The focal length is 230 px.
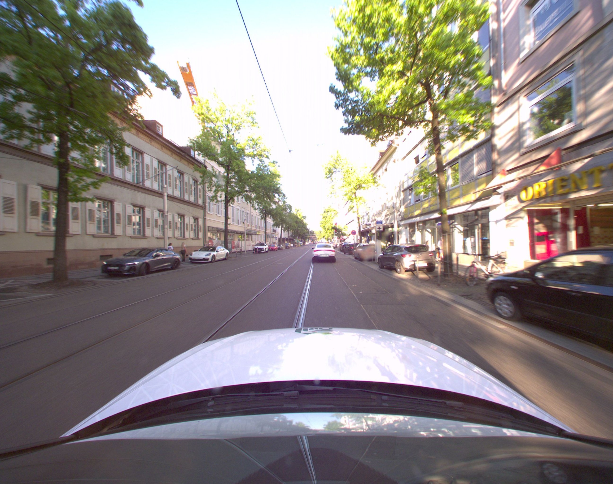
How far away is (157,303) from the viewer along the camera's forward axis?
6210 millimetres

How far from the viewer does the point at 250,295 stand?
6.85 metres

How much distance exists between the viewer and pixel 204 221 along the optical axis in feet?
95.4

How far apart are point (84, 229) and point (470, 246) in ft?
78.7

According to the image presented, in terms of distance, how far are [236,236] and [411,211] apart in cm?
2988

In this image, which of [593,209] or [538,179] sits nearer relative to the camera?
[538,179]

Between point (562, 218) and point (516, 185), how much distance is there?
7.42 ft

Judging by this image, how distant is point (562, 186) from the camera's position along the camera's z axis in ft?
26.5

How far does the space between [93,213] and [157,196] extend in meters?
6.46

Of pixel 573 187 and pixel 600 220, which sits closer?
pixel 573 187

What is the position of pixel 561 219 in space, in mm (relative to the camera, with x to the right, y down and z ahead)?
(10691, -878, 9773)

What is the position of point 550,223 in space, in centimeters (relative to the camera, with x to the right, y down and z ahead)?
(1018, -72, 973)

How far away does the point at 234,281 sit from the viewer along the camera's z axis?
9384 millimetres

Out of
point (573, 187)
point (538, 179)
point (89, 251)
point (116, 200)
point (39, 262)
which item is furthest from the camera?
point (116, 200)

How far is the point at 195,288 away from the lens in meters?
8.10

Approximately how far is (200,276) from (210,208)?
74.1 feet

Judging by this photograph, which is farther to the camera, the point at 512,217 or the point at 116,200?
the point at 116,200

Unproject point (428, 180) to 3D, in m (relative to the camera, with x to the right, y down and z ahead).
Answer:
(4.41, -2.23, 8.60)

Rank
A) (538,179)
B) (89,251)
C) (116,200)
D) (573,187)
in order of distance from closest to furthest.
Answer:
(573,187)
(538,179)
(89,251)
(116,200)

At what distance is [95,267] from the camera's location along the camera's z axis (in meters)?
14.7

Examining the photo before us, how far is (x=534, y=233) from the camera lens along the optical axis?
978 centimetres

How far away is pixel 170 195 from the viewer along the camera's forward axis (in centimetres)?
2251

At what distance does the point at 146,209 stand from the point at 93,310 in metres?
16.5
